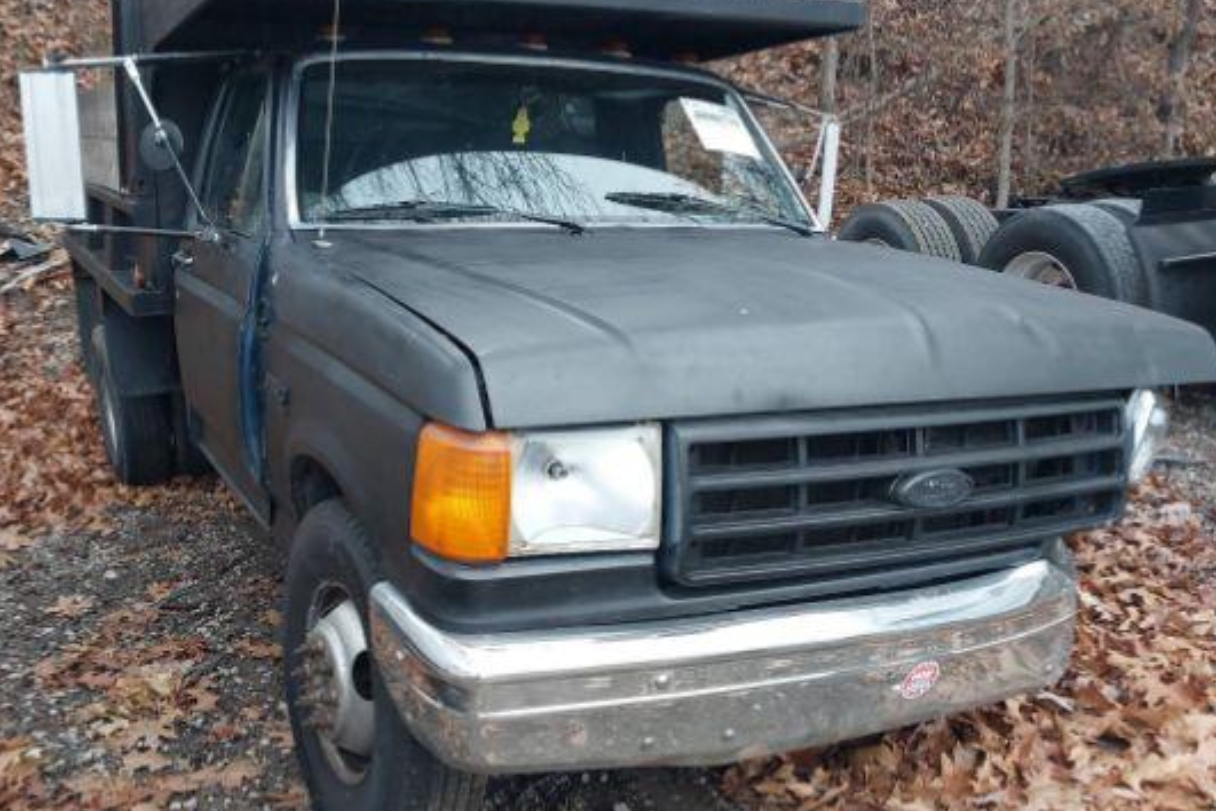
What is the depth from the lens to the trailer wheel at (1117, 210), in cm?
657.0
